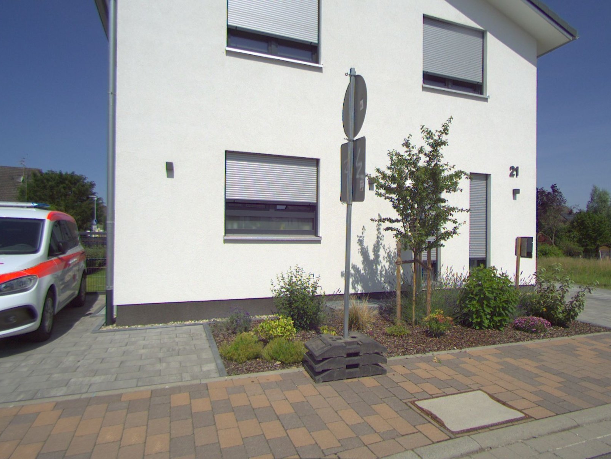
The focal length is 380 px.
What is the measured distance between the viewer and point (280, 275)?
21.5 ft

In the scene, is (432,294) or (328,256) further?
(328,256)

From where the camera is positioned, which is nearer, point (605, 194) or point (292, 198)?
point (292, 198)

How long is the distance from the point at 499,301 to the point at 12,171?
57.6 meters

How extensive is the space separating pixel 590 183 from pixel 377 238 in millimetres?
70182

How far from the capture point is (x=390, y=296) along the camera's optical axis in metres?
5.93

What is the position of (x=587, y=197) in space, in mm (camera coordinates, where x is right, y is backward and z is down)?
(45993, -59958, -5037)

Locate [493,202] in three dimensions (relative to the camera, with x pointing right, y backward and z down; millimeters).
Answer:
(4197, -8245, -583)

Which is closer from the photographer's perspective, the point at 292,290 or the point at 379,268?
the point at 292,290

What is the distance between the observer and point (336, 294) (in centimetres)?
692

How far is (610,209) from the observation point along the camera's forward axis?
166 ft

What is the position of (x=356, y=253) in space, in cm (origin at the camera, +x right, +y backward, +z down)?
(97, -706, 44)

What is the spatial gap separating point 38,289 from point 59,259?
1323 millimetres

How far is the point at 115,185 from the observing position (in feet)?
18.7

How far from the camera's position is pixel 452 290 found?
240 inches

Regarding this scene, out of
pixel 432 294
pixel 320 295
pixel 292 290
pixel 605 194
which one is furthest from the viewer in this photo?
pixel 605 194

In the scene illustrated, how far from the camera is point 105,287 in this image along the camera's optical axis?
5.85 metres

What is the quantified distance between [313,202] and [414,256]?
2138 millimetres

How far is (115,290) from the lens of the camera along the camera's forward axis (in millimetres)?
5671

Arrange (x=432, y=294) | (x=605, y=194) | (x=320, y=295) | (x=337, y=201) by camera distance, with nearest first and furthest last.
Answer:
(x=337, y=201) < (x=432, y=294) < (x=320, y=295) < (x=605, y=194)

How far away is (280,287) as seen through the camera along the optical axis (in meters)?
5.70

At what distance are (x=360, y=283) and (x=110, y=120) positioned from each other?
490 cm

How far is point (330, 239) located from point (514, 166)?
4.85 meters
